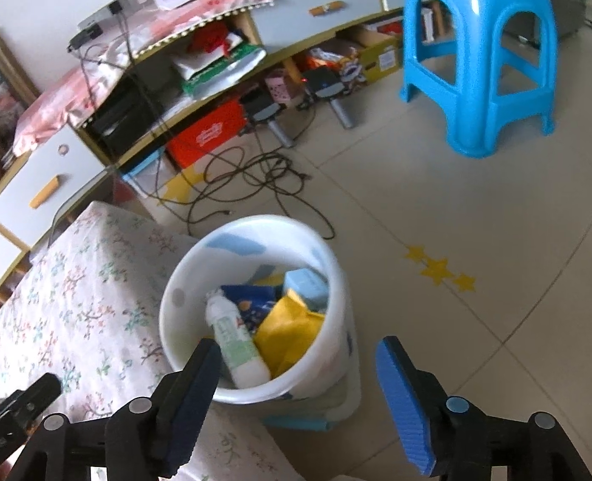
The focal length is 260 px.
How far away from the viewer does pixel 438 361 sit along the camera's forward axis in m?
0.426

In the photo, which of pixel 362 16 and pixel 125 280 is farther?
pixel 362 16

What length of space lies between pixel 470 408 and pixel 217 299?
0.288 m

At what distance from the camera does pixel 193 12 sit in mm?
561

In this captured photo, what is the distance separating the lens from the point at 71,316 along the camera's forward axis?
0.998 ft

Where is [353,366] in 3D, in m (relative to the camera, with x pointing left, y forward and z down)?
(-0.076, 0.364, 0.164)

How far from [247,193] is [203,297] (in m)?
0.460

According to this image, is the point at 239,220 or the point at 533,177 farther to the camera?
the point at 533,177

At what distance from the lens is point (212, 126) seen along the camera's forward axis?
0.819 meters

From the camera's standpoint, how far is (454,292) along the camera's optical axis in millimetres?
480

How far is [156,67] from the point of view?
698 mm

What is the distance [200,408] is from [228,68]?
785 millimetres

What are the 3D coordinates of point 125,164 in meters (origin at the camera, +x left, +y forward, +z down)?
(0.483, 0.737, -0.223)

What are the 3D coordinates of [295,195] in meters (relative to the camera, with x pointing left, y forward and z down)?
(0.002, 0.697, -0.104)

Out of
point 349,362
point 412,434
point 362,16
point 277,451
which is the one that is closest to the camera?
point 412,434

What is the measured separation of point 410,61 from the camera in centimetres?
63.6

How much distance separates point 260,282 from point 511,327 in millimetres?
436

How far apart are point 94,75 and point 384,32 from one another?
2.840 feet

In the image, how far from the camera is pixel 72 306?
12.25 inches

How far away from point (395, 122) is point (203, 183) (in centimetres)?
56.1

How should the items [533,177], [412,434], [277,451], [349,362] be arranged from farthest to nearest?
[533,177] > [349,362] > [277,451] > [412,434]

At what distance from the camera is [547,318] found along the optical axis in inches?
15.48
